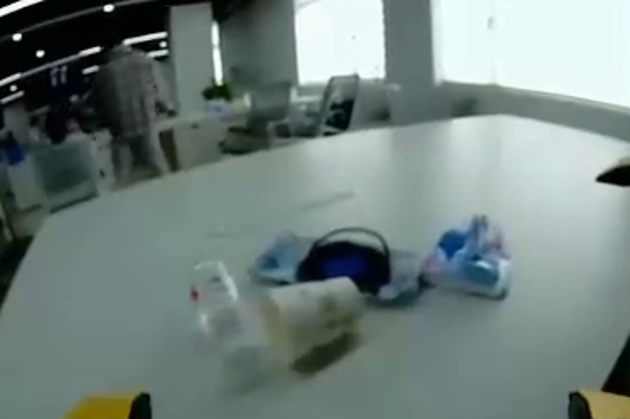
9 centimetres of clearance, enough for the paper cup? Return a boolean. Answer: True
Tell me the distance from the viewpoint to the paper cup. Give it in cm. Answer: Roughly 30.1 centimetres.
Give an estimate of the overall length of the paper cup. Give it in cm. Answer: Roughly 8.8 centimetres.
